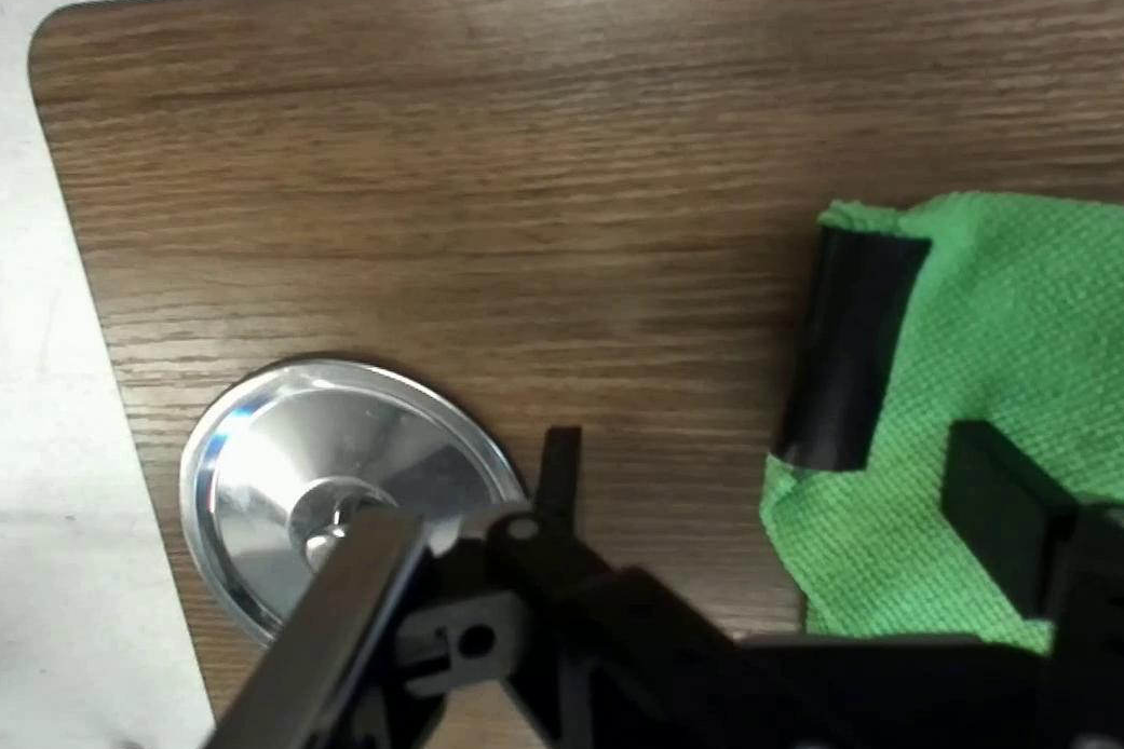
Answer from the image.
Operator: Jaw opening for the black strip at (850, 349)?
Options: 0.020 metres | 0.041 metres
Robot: 0.020 metres
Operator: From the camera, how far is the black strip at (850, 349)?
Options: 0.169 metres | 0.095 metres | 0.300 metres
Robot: 0.169 metres
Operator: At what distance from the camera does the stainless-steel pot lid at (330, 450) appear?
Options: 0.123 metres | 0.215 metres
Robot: 0.215 metres
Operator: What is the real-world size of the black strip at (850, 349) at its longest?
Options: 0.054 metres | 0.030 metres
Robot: 0.054 metres
